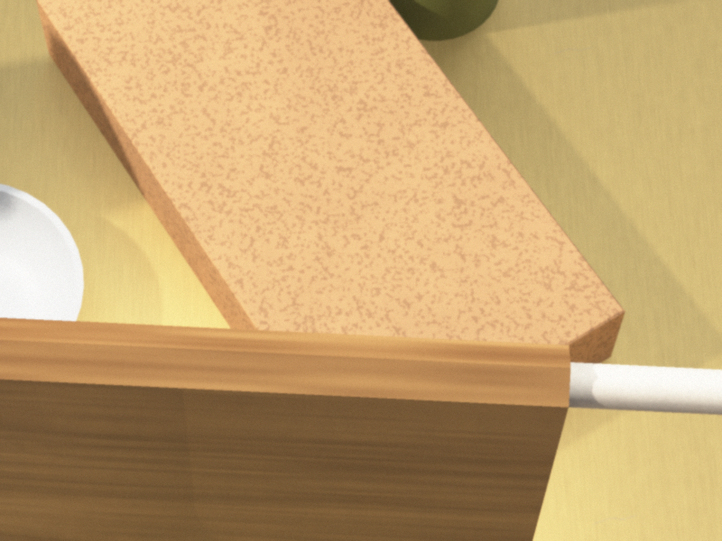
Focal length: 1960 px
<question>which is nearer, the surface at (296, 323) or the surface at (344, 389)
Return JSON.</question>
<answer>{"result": "surface at (344, 389)"}</answer>
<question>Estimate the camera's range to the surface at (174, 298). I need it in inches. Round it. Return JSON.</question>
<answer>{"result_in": 31}</answer>
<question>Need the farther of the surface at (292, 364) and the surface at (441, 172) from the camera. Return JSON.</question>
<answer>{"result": "surface at (441, 172)"}</answer>
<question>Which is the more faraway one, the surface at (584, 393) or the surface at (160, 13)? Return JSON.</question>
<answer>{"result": "surface at (160, 13)"}</answer>
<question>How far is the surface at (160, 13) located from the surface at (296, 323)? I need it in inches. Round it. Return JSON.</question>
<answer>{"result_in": 6}</answer>
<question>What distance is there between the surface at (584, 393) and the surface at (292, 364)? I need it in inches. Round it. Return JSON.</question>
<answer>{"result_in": 2}</answer>
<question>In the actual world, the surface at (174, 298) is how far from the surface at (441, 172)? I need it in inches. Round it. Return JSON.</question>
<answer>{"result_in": 5}</answer>
